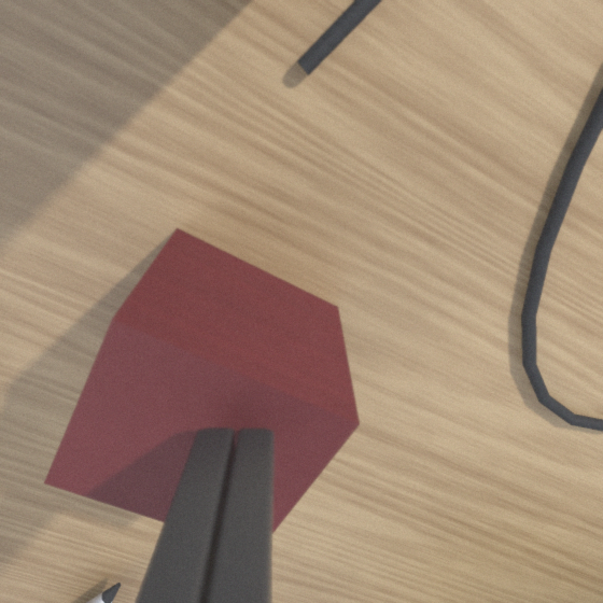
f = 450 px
Question: From the camera's point of view, which is nearer: the spot at (163, 322) or the spot at (47, 109)? Format: JSON
Answer: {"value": "spot at (163, 322)"}

Question: What distance separates the block seen at (205, 373) from the camera? I need it in inches. Roughly is fine. Format: JSON
Answer: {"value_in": 3}

Question: From the spot at (102, 585), how far is the block seen at (205, 373)? I need it in inches. Roughly is fine. Format: JSON
Answer: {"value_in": 6}

Question: Which is further into the scene, the spot at (39, 226) or the spot at (254, 521)? Format: JSON
Answer: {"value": "spot at (39, 226)"}

Question: For the log: distance between the spot at (39, 226) and the spot at (254, 521)? I need it in inches. Roughly is fine. Format: JSON
Answer: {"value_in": 4}

Question: What distance is the spot at (102, 585) from the camera at? I need it in inches. Roughly is fine. Format: JSON
Answer: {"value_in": 7}

